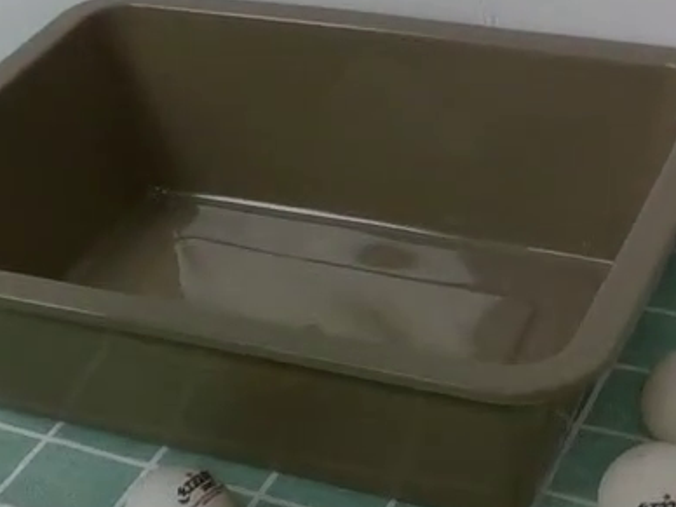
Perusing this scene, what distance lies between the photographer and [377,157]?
27.68 inches

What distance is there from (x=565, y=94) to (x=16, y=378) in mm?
248

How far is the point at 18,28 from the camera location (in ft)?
2.604

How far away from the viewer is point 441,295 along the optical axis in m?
0.673

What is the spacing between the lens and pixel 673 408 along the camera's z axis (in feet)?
1.837

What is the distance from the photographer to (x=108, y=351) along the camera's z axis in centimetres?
56.3

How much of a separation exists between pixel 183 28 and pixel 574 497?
28.5 cm

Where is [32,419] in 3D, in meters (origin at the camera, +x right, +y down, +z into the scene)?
(-0.123, 0.067, 0.629)

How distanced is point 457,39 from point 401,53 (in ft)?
0.085

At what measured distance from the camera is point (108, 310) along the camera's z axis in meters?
0.531

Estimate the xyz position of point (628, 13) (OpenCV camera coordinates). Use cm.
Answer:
(11.5, -9.5, 64.2)

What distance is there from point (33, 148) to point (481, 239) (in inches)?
7.91

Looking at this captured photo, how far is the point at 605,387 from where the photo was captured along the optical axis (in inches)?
24.07

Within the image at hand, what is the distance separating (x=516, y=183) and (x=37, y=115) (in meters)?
0.211

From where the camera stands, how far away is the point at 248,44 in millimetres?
702

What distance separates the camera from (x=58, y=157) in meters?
0.707

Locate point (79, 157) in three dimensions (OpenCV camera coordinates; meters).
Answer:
(-0.118, -0.044, 0.719)
